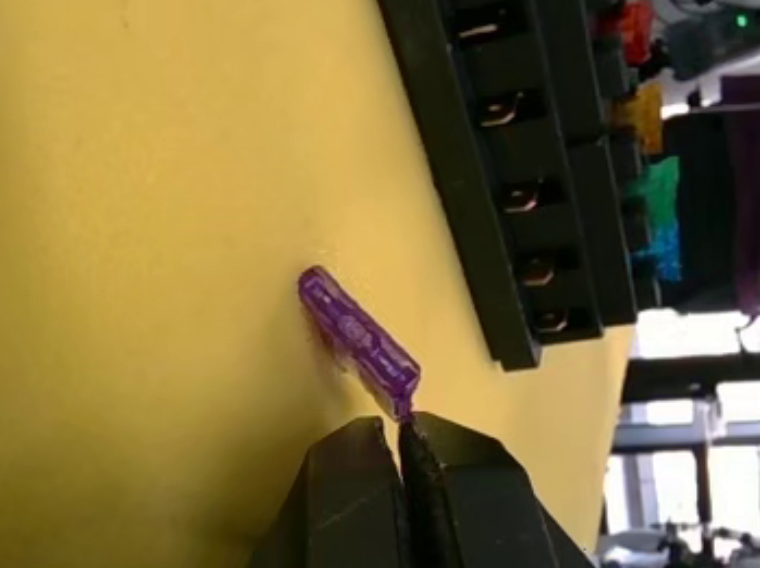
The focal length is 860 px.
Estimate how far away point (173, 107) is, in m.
0.084
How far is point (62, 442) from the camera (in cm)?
6.8
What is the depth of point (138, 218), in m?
0.078
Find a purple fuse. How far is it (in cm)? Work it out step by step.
Position in the image: (358, 338)
Edges: (299, 277), (412, 398)
Size in pixels = √((412 − 299)² + (398 − 277)²) = 166 px
Actual size ≈ 2.0 cm
Depth = focal length × actual size / size in pixels = 860 × 2.0 / 166 = 10.4 cm
